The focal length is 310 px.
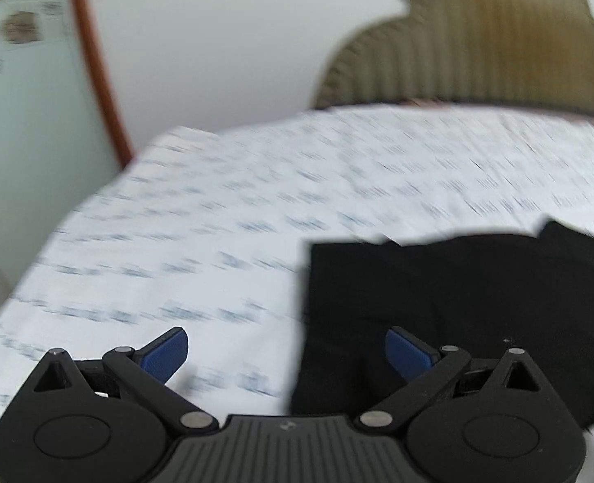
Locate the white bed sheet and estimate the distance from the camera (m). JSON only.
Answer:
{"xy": [228, 237], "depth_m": 0.346}

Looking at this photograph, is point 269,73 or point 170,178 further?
point 269,73

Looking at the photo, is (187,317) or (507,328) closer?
(507,328)

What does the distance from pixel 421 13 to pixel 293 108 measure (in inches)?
24.03

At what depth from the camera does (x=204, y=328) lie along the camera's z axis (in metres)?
0.241

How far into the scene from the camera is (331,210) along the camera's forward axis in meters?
0.370

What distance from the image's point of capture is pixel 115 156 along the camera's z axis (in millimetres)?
1053

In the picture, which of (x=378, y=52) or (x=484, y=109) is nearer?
(x=484, y=109)

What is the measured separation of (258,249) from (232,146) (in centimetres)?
37.6

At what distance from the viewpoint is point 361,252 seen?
10.37 inches

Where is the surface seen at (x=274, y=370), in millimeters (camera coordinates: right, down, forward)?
(-15, 91, 204)

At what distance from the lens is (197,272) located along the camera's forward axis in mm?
301

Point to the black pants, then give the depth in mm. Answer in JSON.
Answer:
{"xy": [453, 303], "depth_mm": 200}

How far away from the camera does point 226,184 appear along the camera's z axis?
0.473 m

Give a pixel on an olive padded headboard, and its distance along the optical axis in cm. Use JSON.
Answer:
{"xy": [474, 60], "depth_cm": 86.9}

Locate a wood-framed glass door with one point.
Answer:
(23, 106)

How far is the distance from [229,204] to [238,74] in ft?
2.550

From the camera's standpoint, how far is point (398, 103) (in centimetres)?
99.3

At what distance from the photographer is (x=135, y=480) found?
0.037m

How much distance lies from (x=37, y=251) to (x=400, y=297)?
0.910 m

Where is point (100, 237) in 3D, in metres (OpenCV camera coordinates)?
(-0.287, -0.009, 0.382)
